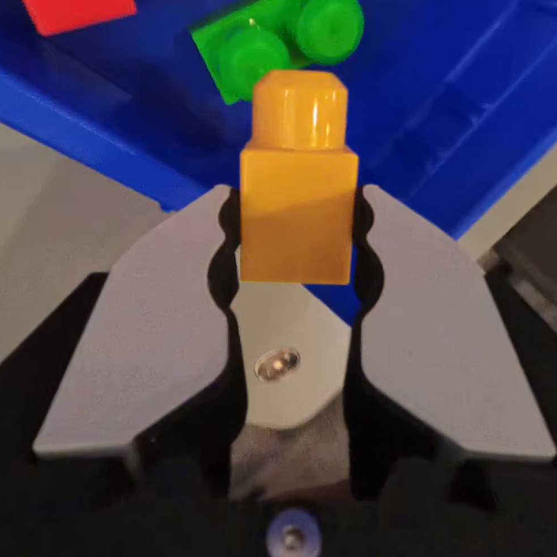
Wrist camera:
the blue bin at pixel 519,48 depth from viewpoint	15 cm
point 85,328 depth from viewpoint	8 cm
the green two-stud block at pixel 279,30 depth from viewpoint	17 cm
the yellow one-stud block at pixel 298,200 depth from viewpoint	12 cm
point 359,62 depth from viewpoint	21 cm
